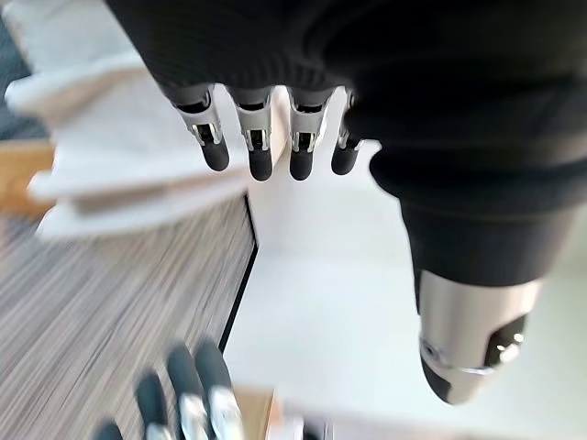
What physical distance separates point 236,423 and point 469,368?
80 millimetres

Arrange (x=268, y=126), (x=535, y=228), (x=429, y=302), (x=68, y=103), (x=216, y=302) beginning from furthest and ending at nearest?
(x=216, y=302) > (x=68, y=103) > (x=268, y=126) > (x=429, y=302) > (x=535, y=228)

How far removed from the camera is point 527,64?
48mm

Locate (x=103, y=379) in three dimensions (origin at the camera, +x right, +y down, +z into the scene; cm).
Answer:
(-53.5, 39.1, 78.2)

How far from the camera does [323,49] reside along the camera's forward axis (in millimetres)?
60

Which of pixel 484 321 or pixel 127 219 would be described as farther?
pixel 127 219

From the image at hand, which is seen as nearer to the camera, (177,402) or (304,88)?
(304,88)

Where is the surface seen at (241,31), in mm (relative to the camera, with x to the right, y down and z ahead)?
(-12, -44, 61)

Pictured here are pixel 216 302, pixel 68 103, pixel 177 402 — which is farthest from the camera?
pixel 216 302

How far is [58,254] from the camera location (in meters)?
0.65

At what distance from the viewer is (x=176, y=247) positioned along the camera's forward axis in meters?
1.08

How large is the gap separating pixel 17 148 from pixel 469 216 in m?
0.62

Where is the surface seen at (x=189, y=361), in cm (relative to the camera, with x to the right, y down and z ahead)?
(-4.6, 5.2, 12.1)

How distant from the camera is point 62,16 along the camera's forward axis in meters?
0.30

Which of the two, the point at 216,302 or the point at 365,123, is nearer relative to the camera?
the point at 365,123

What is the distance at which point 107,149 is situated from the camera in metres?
0.39

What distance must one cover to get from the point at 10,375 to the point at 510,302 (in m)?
0.84

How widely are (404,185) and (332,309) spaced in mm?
1563

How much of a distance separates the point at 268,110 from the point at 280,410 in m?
1.28

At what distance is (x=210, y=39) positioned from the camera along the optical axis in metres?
0.06

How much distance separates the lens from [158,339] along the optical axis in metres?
1.00

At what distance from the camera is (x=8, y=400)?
21.98 inches

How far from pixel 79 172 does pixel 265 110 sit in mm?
373
